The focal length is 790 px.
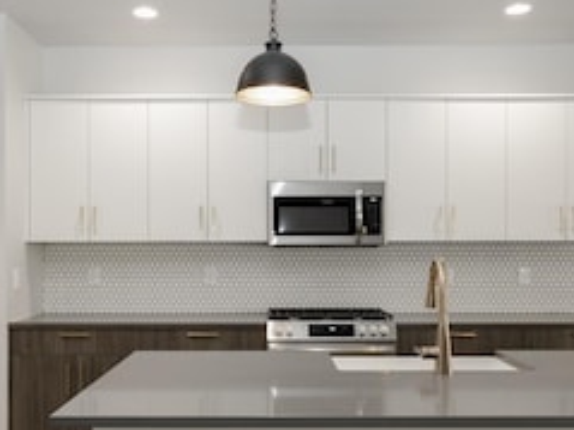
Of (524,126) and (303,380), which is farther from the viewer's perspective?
(524,126)

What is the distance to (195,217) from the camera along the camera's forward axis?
4.93 meters

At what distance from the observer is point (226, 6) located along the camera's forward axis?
446 cm

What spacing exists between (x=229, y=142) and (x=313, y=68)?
0.80 meters

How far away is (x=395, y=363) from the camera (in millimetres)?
3068

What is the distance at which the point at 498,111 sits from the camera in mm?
5009

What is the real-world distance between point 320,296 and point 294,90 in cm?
254

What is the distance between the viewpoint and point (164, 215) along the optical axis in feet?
16.2

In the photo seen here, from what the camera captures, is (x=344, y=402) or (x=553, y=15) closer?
(x=344, y=402)

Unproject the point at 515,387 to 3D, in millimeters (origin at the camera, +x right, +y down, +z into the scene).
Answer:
(682, 521, 2374)

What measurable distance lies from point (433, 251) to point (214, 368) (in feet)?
9.43

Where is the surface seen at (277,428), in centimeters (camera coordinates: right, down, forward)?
(-3, 60, 218)

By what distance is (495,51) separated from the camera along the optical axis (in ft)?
17.4

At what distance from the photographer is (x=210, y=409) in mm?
2060

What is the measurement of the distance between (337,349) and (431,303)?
6.71ft

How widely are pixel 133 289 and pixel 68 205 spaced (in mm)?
721

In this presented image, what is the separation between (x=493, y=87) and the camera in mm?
5298

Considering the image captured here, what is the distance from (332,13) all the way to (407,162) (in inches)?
40.4

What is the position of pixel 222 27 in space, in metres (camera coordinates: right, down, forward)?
(-0.40, -1.12, 4.87)

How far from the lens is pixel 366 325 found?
4602 mm
